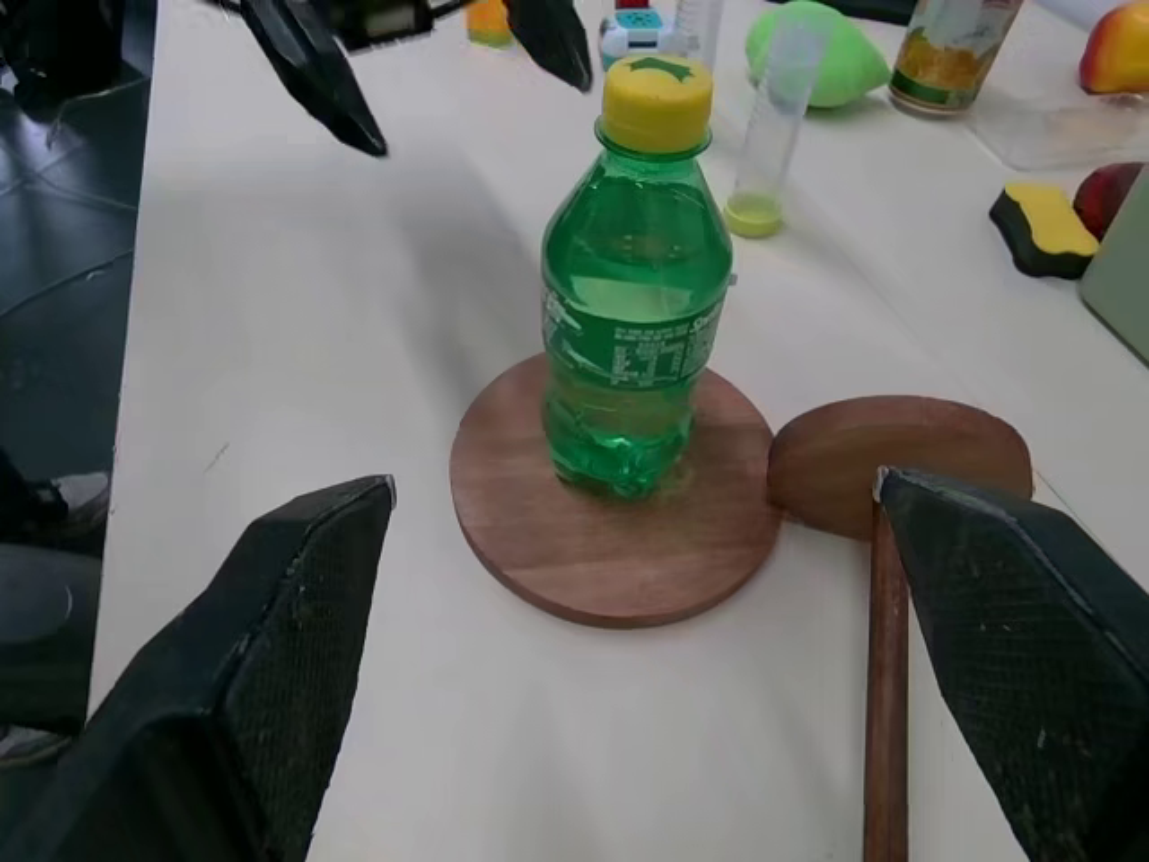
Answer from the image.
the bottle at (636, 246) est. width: 5.5 centimeters.
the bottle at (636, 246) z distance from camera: 20.1 centimeters.
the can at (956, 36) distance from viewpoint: 48.1 centimeters.
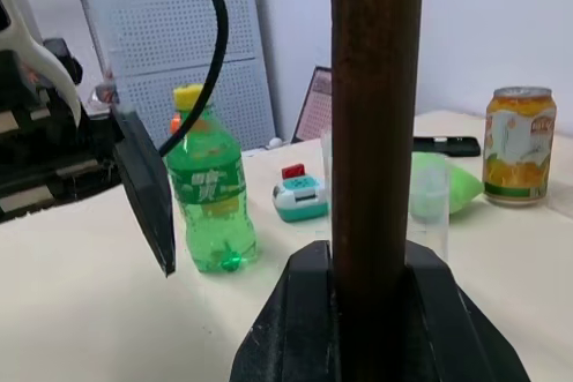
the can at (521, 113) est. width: 6.3 centimeters.
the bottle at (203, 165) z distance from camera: 36.5 centimeters.
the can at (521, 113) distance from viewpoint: 43.2 centimeters.
